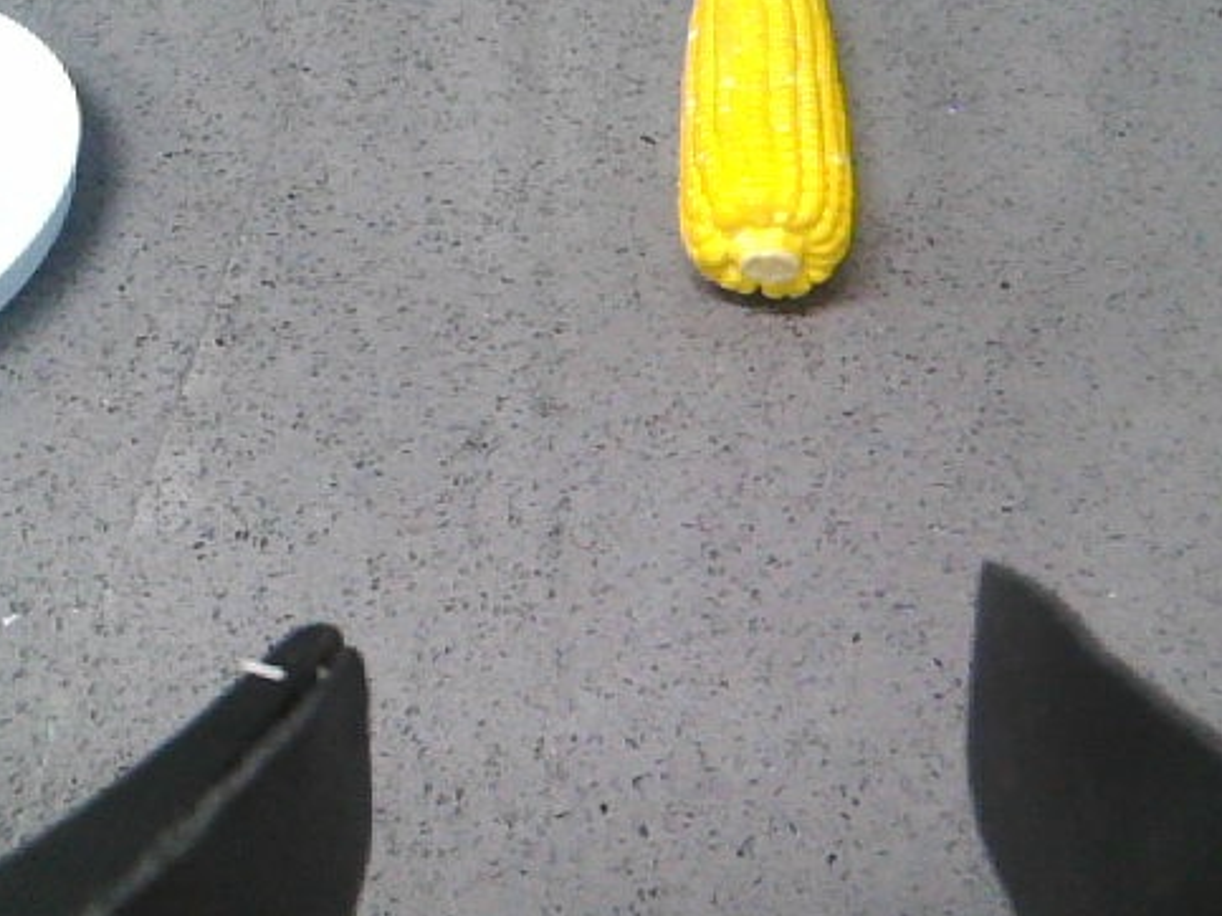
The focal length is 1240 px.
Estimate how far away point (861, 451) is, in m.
0.343
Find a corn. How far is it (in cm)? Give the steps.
Position in the image: (770, 102)
Endpoints: (681, 99), (846, 99)
Size in the image = 846 - 681 = 165 px
Physical size ≈ 5.0 cm
Distance from the camera = focal length × physical size / size in the image = 1240 × 5.0 / 165 = 37.6 cm
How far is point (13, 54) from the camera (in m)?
0.410
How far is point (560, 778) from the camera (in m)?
0.285
